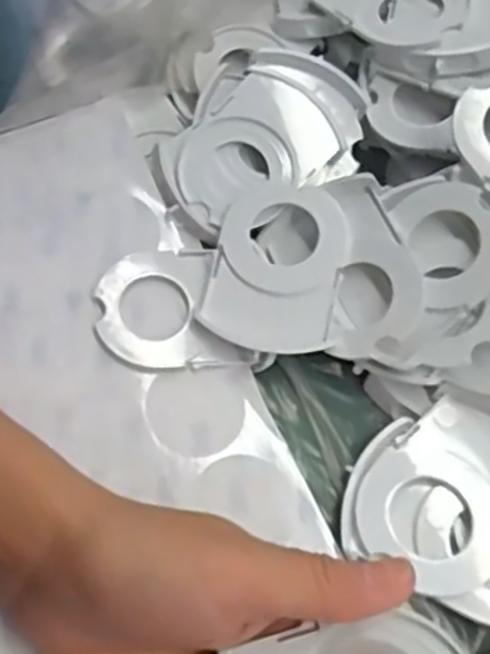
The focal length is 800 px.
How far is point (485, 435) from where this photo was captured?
1.098ft

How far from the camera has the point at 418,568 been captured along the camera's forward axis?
31.2cm

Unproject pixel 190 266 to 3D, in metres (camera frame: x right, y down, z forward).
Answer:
(-0.025, -0.027, 0.353)

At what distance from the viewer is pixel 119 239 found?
0.352 m

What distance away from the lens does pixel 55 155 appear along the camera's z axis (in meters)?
0.364

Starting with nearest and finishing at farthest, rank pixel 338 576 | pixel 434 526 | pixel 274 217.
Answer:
1. pixel 338 576
2. pixel 434 526
3. pixel 274 217

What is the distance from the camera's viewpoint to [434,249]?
13.46 inches

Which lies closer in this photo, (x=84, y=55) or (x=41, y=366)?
(x=41, y=366)

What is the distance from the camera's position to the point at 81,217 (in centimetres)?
35.4

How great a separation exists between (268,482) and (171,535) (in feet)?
0.269

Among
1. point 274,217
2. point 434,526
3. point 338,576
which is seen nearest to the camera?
point 338,576

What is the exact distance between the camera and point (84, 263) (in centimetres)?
34.6

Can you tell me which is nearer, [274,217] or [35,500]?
[35,500]

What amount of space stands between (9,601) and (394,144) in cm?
25.5

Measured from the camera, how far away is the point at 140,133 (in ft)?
1.234

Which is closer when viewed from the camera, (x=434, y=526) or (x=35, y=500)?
(x=35, y=500)

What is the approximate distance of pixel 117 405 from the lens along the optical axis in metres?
0.327

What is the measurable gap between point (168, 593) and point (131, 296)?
137mm

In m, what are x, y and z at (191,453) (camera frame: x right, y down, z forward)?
(-0.022, 0.050, 0.327)

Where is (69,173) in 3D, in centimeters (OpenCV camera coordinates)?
(-8.2, -7.1, 36.1)

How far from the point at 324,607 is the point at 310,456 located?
9.3 cm

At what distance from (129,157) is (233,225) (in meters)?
0.063

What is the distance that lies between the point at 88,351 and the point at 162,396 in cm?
3.6
